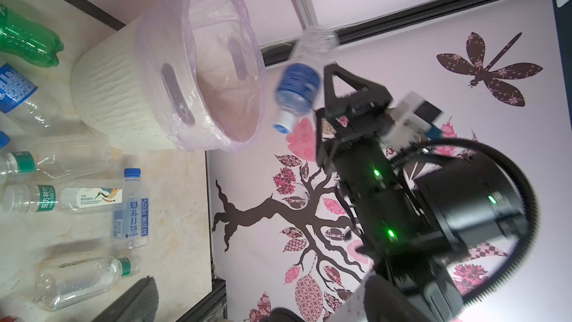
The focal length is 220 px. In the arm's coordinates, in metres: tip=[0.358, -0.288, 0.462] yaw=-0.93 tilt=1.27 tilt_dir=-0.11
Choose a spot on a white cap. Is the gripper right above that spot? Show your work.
White cap: at (16, 196)
Where the gripper would land: left of the image
Offset right in the image ≈ 0.051 m
Offset up in the image ≈ 0.080 m
Image right, in the arm's axes = (cos(yaw), sin(yaw)) = (cos(-0.93), sin(-0.93)) = (0.598, -0.802)
Image up, in the arm's axes = (-sin(yaw), cos(yaw)) = (0.802, 0.598)
Move = offset right × image right + offset up × image up = 0.051 × (0.598, -0.802) + 0.080 × (0.802, 0.598) = (0.095, 0.007) m
Goal = tip + move = (0.358, -0.288) + (0.095, 0.007) = (0.453, -0.281) m
Distance to move = √(0.095² + 0.007²) = 0.095 m
Lined up (within 0.02 m)? 0.095 ≥ 0.02, so no
